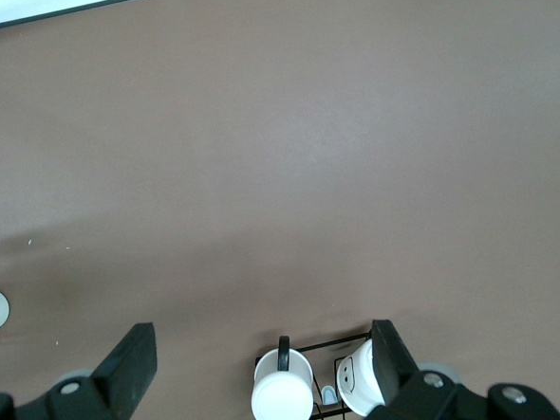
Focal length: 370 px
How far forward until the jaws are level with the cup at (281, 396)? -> Around 0.319 metres.
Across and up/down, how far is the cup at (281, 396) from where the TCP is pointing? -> Right 0.003 metres, then down 0.263 metres.
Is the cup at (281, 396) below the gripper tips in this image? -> Yes.
